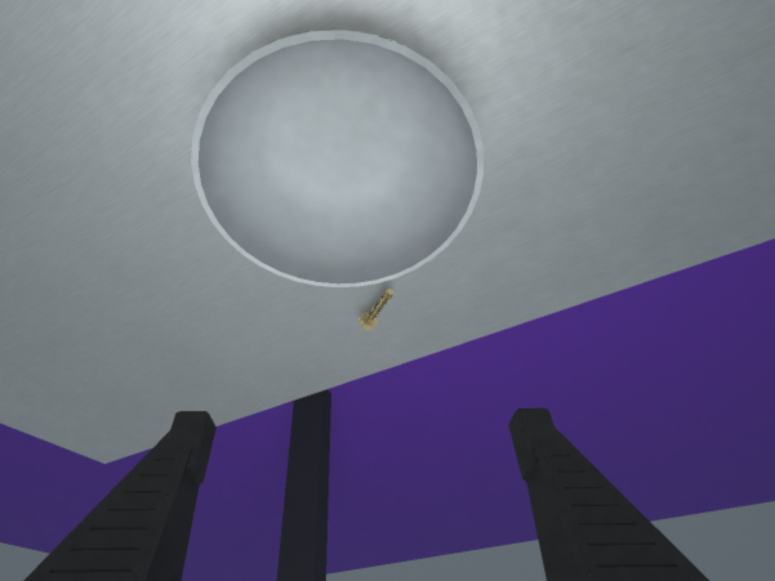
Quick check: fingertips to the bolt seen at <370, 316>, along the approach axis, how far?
Looks like 0.156 m.
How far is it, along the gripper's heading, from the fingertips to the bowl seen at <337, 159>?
0.161 m along the approach axis.
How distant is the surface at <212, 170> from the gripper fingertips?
That's about 0.147 m.
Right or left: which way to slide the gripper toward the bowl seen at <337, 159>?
For the bowl seen at <337, 159>, it's left.
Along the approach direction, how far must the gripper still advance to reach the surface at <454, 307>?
0.167 m ahead.
